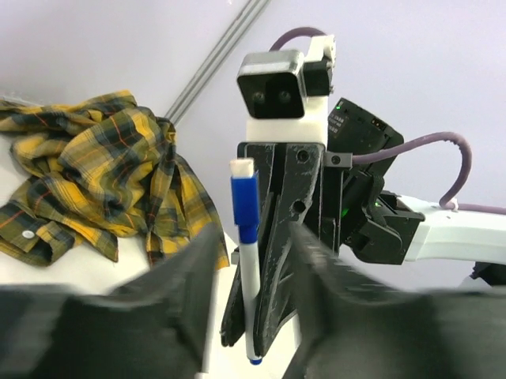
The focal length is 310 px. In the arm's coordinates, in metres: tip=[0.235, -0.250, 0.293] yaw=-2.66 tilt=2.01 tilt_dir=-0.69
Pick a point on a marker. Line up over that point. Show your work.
Marker: pixel (245, 181)
Spot straight below the gripper: (237, 245)
Offset right in the image ≈ -0.019 m (measured in the arm's xy plane; from this camera angle, the point appears right of the landing spot)
Offset up in the image ≈ -0.007 m (measured in the arm's xy plane; from this camera angle, the point appears above the landing spot)
Image right, in the arm's axes = (cos(yaw), sin(yaw)) = (cos(-2.66), sin(-2.66)) = (-0.886, -0.463)
Image up, in the arm's axes = (-sin(yaw), cos(yaw)) = (0.463, -0.886)
Move = offset right × image right + offset up × image up = -0.019 × (-0.886, -0.463) + (-0.007) × (0.463, -0.886) = (0.014, 0.015) m
Goal = tip + move = (0.235, -0.250) + (0.014, 0.015) = (0.249, -0.235) m
Length of the move = √(0.014² + 0.015²) = 0.021 m
Already lined up (within 0.02 m)? 0.021 ≥ 0.02, so no
